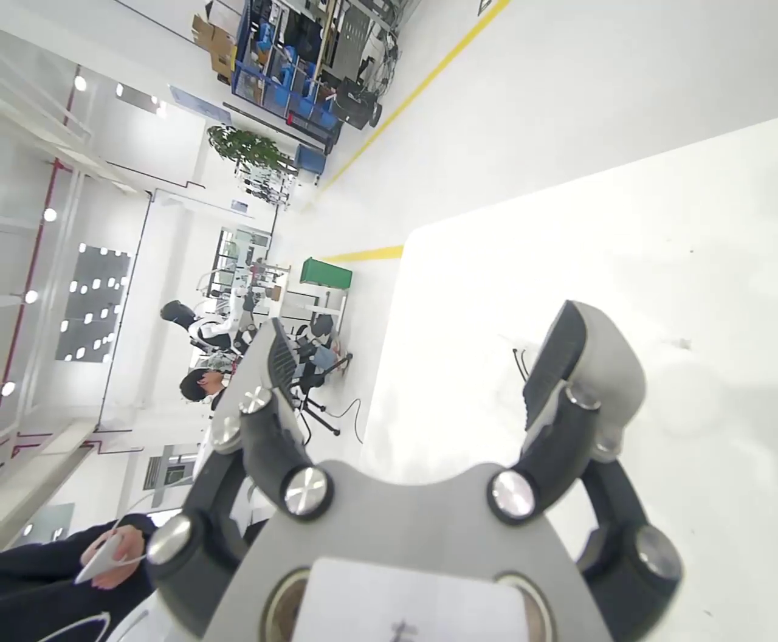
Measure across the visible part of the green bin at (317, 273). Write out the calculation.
Actual span ≈ 48.6 cm
Opposite edges: (302, 269), (351, 278)
Span in pixels = √((351 - 302)² + (278 - 269)²) = 50 px
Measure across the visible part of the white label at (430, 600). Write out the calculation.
Actual span ≈ 3.6 cm
Opposite edges: (303, 600), (522, 600)
Span in pixels = 522 - 303 = 219 px
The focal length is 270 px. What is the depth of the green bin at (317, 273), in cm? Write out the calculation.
Depth = focal length · actual span / span in pixels = 270 · 48.6 / 50 = 262.4 cm
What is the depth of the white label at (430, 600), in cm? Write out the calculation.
Depth = focal length · actual span / span in pixels = 270 · 3.6 / 219 = 4.4 cm
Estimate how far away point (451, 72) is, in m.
2.01
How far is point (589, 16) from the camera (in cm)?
113.1
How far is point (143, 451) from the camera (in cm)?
490.4
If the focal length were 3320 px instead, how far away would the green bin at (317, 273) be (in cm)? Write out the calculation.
Depth = focal length · actual span / span in pixels = 3320 · 48.6 / 50 = 3227.0 cm
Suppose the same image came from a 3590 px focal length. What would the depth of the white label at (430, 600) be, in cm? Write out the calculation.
Depth = focal length · actual span / span in pixels = 3590 · 3.6 / 219 = 59.0 cm
